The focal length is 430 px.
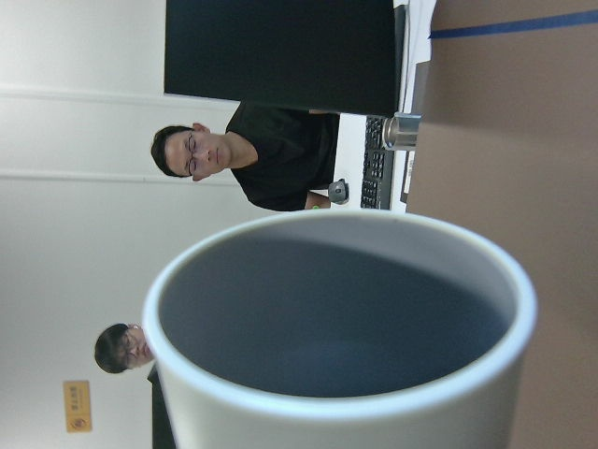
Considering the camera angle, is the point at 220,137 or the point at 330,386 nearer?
the point at 330,386

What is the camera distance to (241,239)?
0.14 meters

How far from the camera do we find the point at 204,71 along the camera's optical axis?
0.55 m

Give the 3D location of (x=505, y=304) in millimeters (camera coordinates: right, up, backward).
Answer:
(55, -22, -115)

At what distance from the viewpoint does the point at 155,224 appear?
243.0 centimetres

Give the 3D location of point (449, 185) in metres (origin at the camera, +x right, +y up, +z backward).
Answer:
(0.186, 0.046, -0.537)

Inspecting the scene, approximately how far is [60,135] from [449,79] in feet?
7.25

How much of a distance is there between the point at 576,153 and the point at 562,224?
0.06 metres

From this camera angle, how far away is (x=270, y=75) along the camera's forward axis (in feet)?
1.89

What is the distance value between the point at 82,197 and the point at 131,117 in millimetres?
503

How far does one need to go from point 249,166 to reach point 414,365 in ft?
4.69

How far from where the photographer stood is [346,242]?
0.15 m

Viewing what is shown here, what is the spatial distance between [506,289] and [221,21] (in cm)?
55.3

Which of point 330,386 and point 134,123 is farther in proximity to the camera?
point 134,123

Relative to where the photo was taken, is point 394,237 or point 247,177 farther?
point 247,177

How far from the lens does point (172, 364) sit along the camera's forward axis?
0.305ft

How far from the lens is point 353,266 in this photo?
0.15 m

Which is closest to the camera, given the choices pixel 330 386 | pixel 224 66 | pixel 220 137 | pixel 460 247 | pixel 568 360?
pixel 460 247

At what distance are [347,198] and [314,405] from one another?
3.730 ft

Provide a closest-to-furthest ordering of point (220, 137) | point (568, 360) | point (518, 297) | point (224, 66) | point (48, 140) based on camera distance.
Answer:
1. point (518, 297)
2. point (568, 360)
3. point (224, 66)
4. point (220, 137)
5. point (48, 140)

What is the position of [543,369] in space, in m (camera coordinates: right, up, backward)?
(0.219, -0.132, -0.388)

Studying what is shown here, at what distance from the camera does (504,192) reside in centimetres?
44.2

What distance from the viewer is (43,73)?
6.990 feet
